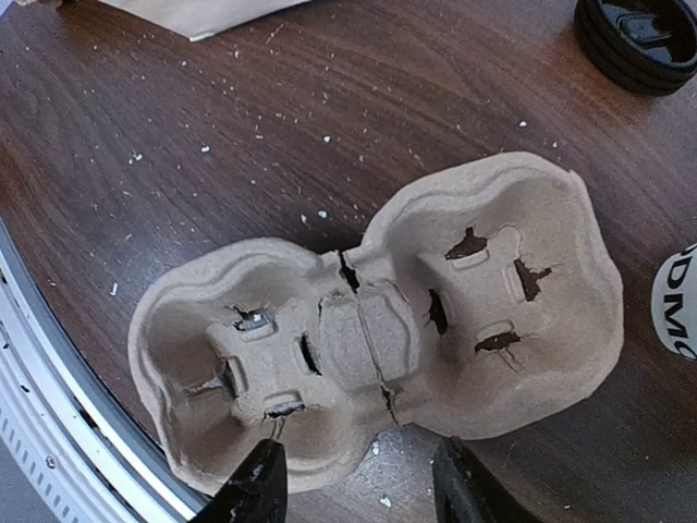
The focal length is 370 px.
[request] After turning this image a quarter turn counterclockwise, is the brown pulp carrier @ [381, 327] above or below the loose black lid @ [636, 37]?
[reply] below
[request] Suppose a grasp at the current spot misses the loose black lid @ [636, 37]. Seen from the camera, which side of the empty grasp is the loose black lid @ [636, 37] on, left or right?
[reply] right
[request] In a coordinate system for this image where y increases upward, would the brown pulp carrier @ [381, 327] get a higher y value than the loose black lid @ [636, 37]?
[reply] no
